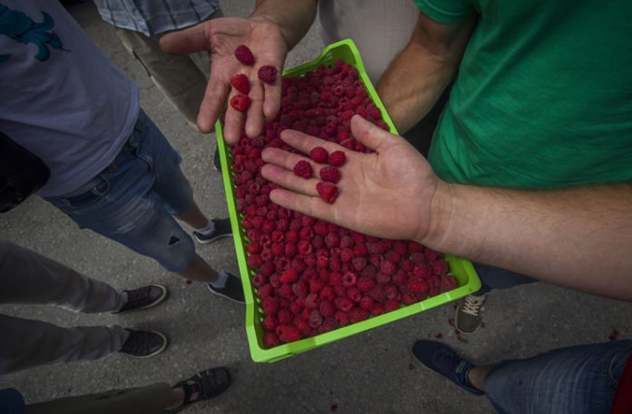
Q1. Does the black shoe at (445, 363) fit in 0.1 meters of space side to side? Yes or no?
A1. yes

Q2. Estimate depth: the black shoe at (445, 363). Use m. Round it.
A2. about 1.3 meters

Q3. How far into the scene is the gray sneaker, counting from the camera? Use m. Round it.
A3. about 1.3 meters

